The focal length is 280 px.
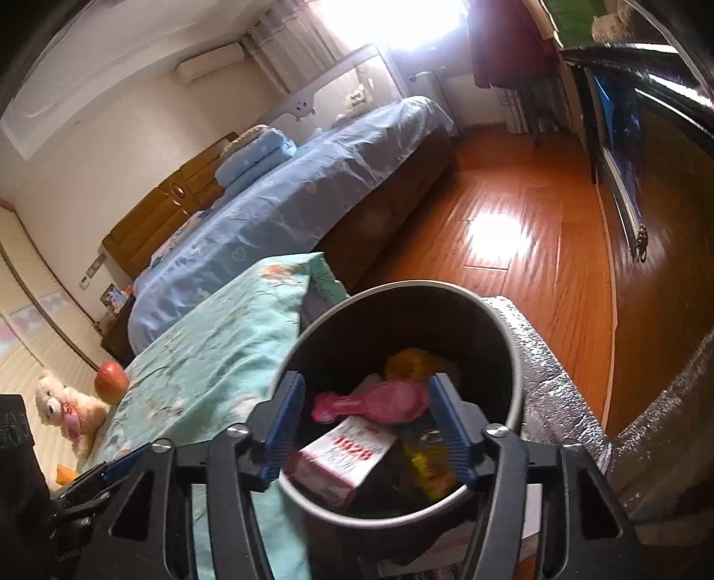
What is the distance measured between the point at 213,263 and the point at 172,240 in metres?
1.774

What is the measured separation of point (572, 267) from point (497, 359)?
74.3 cm

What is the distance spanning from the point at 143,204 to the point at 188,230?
72.8cm

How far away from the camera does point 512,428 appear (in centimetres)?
12.1

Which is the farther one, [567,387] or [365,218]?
[365,218]

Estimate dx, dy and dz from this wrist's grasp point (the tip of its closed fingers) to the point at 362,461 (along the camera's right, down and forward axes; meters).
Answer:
(-0.001, 0.074, 0.045)

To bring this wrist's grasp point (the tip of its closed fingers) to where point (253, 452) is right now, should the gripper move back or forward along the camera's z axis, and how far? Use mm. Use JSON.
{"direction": "back", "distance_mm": 58}

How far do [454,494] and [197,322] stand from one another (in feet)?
1.373

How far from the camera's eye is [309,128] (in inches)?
75.10

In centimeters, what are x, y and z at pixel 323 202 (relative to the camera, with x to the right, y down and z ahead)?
(-12.2, -32.4, 80.7)

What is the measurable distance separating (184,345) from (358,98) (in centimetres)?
183.4

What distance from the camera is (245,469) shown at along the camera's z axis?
63 mm

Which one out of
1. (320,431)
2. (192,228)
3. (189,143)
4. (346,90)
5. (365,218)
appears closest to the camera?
(320,431)

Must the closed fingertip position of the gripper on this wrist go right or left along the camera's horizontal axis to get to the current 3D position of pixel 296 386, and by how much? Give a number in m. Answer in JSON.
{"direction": "left", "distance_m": 0.028}

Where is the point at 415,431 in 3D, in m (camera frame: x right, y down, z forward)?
(0.046, 0.108, 0.219)

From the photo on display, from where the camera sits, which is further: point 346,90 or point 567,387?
point 346,90

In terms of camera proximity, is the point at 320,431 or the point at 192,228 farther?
the point at 192,228

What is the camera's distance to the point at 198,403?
0.735 feet

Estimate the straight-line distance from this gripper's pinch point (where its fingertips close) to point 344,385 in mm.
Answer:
162

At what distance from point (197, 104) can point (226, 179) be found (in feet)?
5.329

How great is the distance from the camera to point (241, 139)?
145.3 centimetres

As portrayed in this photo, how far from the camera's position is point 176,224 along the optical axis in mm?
2036

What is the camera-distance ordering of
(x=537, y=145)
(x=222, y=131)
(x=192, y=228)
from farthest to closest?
(x=222, y=131), (x=192, y=228), (x=537, y=145)

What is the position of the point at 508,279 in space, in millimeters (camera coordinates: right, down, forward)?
(449, -84, 763)

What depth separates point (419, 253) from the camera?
1.057 metres

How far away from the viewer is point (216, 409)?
8.34 inches

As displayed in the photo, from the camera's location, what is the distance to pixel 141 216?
179.4 cm
